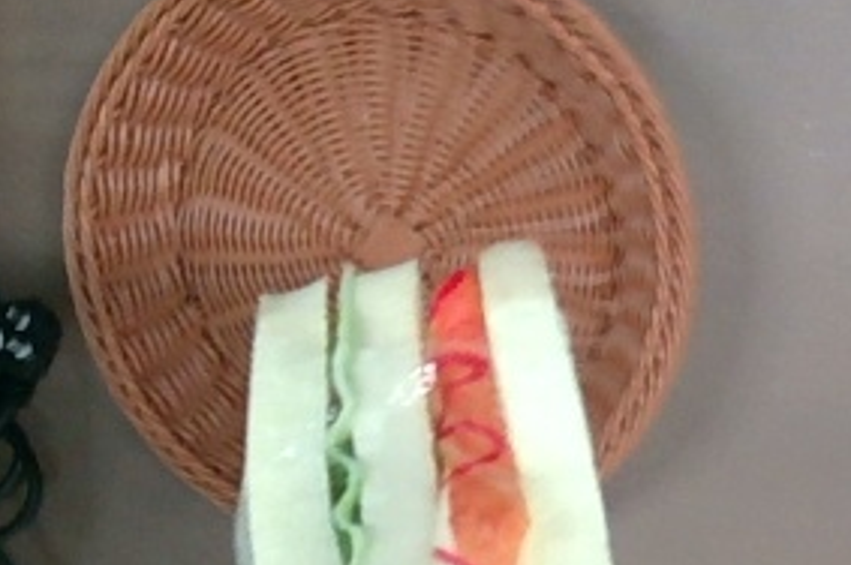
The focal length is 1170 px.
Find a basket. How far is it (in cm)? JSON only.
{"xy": [356, 88], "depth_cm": 55.1}
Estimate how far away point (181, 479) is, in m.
0.573
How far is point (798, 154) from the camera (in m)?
0.561
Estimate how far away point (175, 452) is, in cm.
56.9
